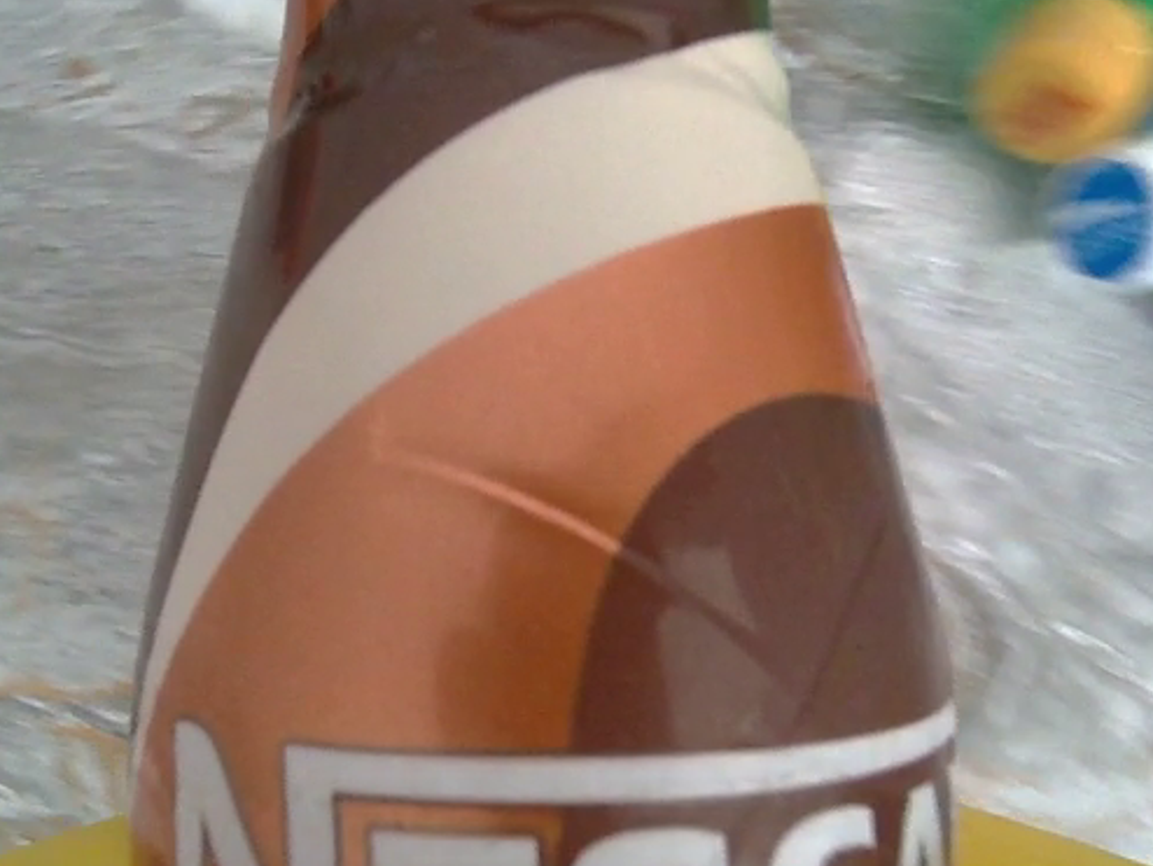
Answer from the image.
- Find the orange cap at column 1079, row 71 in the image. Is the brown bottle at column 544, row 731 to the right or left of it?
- left
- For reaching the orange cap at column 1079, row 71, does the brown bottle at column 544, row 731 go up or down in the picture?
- up
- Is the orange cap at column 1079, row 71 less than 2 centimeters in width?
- no
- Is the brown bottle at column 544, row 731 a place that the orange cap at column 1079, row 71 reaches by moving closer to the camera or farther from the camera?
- closer
